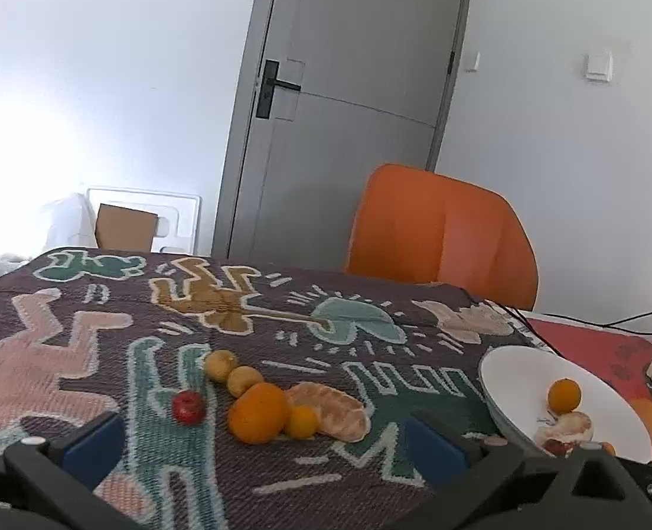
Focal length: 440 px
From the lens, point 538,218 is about 1.29 m away.
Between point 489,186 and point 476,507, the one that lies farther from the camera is point 489,186.
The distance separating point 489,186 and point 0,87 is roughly 1.96 m.
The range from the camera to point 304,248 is 1.91 m.
